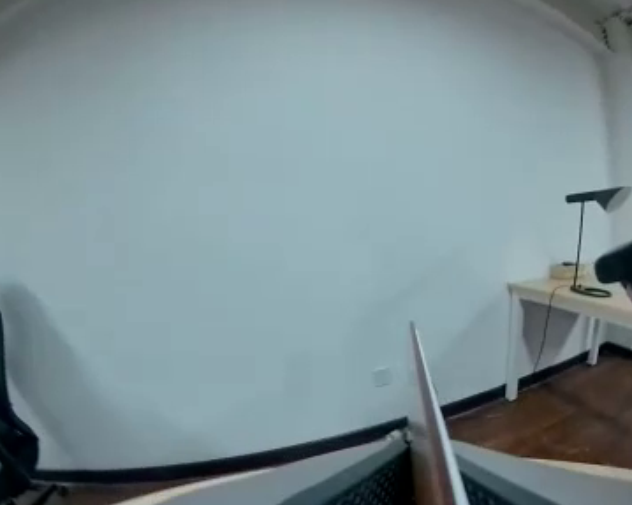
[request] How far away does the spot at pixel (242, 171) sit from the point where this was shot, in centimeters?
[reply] 108.2 cm
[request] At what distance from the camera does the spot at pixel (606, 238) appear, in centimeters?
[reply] 116.5 cm
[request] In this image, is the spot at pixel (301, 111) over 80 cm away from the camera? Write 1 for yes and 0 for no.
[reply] 1
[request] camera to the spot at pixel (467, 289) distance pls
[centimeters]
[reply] 113.4 cm
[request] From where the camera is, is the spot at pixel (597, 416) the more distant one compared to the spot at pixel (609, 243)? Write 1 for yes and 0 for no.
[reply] 0
